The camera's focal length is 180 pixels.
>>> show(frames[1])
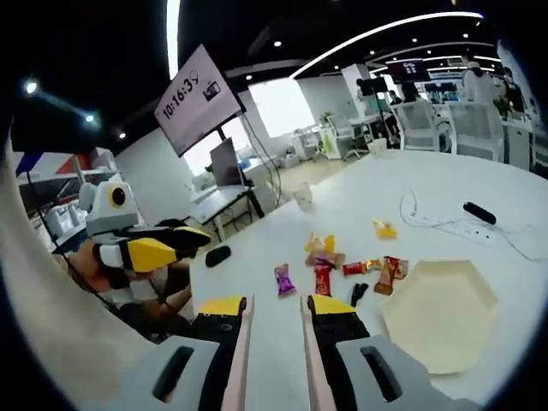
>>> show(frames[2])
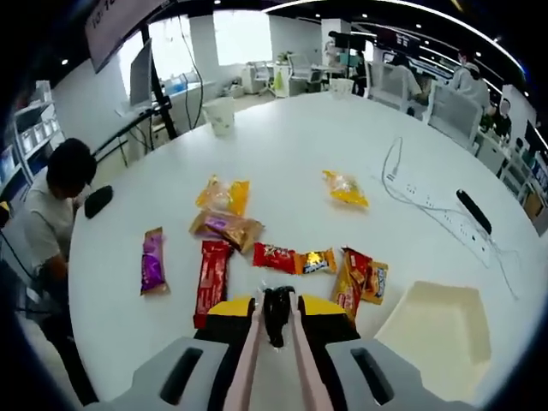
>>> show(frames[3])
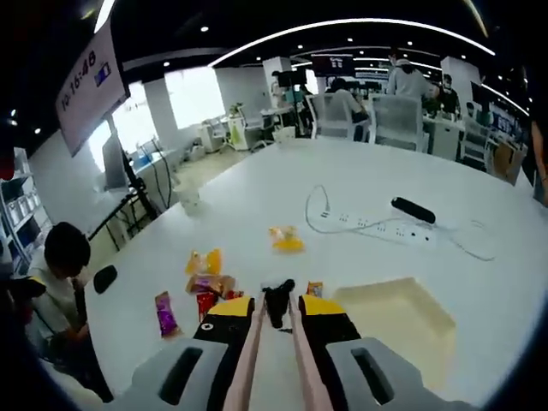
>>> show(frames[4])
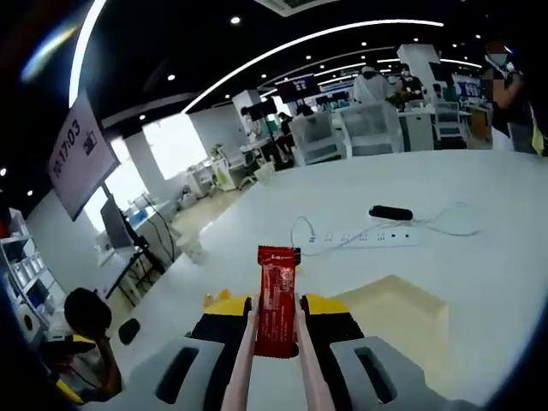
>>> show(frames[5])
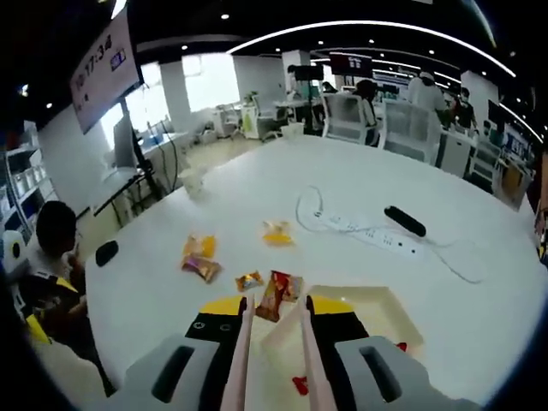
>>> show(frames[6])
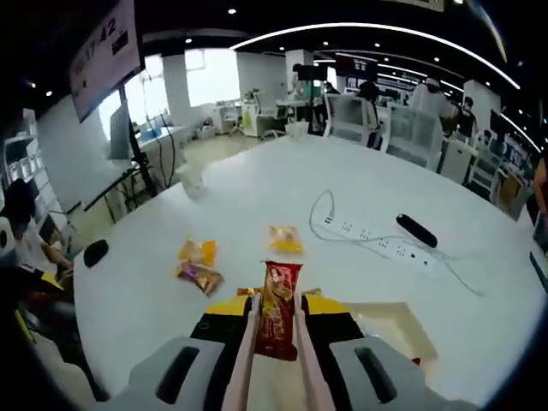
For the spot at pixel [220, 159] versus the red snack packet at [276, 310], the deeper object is the spot at pixel [220, 159].
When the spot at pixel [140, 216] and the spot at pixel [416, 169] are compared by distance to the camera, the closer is the spot at pixel [140, 216].
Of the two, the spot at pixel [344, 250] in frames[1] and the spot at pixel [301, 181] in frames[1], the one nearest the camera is the spot at pixel [344, 250] in frames[1].
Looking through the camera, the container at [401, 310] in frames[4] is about 0.20 meters away.
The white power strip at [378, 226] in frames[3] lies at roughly 0.33 meters from the camera.
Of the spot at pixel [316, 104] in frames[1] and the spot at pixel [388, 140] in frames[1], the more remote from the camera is the spot at pixel [316, 104] in frames[1].
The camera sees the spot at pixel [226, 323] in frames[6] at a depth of 0.07 meters.
